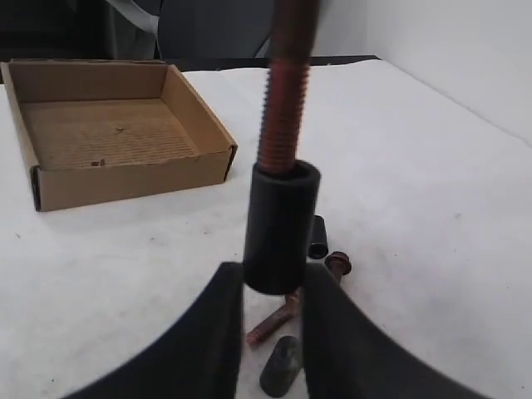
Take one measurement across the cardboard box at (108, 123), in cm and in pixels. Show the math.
Actual size ≈ 15.6 cm
Edges: (19, 138), (209, 108)
Apparent size = √((209 - 19)² + (138 - 108)²) = 192 px
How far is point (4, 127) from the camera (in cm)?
34.6
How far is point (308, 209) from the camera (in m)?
0.103
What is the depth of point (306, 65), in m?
0.088
